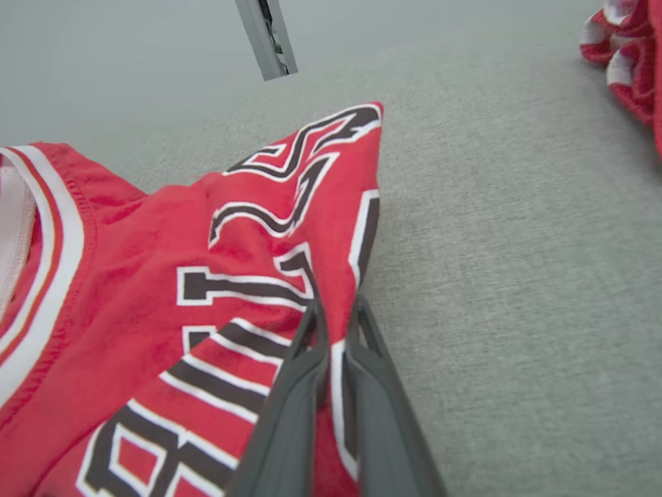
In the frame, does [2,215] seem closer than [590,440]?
No

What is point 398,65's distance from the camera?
310 millimetres

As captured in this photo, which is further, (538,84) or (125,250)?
(538,84)

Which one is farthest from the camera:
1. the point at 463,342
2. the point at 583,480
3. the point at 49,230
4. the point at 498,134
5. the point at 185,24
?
the point at 185,24

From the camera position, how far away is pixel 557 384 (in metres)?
0.108

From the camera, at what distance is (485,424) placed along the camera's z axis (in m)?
0.105

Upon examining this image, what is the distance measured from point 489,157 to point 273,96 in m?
0.210

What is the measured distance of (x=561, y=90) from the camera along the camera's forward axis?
0.221 metres

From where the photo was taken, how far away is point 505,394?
0.109 m

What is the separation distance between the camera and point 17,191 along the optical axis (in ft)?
0.551

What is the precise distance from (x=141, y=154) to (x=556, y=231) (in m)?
0.311

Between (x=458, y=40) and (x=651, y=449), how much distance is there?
0.346 meters

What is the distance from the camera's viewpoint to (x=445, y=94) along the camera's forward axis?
0.246 metres

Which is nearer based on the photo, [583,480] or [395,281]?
[583,480]

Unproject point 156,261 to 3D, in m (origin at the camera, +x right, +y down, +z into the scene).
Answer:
(-0.069, 0.005, 0.134)

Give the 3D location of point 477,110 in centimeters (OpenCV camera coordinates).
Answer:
(9.3, -8.8, 22.2)

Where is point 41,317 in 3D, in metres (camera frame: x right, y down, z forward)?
(-0.119, 0.028, 0.135)

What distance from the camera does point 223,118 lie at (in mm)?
307

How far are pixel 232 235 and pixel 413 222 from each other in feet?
0.278

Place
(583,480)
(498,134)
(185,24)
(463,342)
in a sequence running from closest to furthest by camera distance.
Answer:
(583,480), (463,342), (498,134), (185,24)

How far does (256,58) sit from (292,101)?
415 millimetres

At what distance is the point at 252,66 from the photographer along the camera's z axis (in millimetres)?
645

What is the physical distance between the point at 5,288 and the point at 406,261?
0.624 ft
